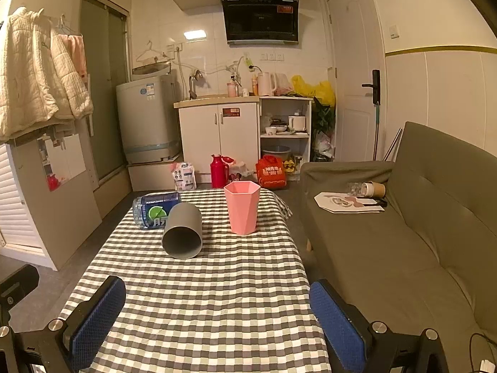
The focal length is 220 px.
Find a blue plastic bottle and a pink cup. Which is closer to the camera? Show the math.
Blue plastic bottle: at (152, 209), depth ≈ 46.2 cm
Pink cup: at (241, 195), depth ≈ 39.4 cm
Compare the depths: 39.4 < 46.2
Closer: pink cup
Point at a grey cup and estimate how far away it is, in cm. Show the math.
Pixel: (182, 241)
Edge pixels: (182, 202), (182, 258)
Span in the image = 258 - 202 = 56 px
Actual span ≈ 11.1 cm
Depth = focal length · actual span / span in the image = 220 · 11.1 / 56 = 43.6 cm
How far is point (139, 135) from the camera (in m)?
1.832
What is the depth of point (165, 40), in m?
1.780
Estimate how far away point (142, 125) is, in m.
1.784
